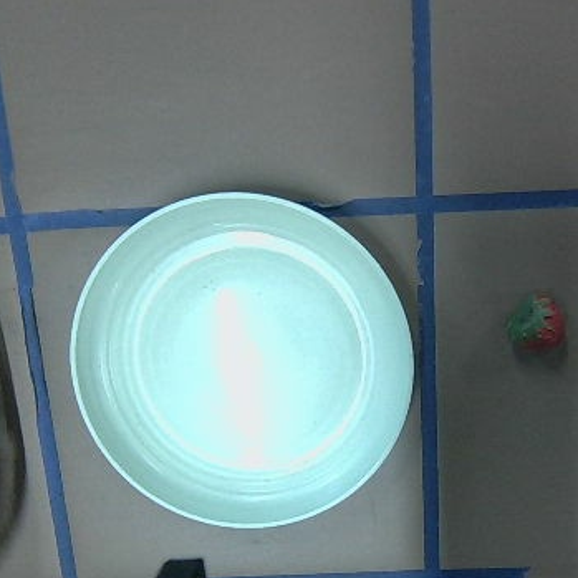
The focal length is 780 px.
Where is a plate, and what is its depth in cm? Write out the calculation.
Pixel: (242, 356)
Endpoints: (70, 361), (413, 361)
Size in the image = 413 − 70 = 343 px
True size ≈ 19.8 cm
Depth = focal length × true size / size in the image = 780 × 19.8 / 343 = 45.0 cm
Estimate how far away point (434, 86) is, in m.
0.43
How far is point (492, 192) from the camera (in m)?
0.44
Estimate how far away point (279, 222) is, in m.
0.43
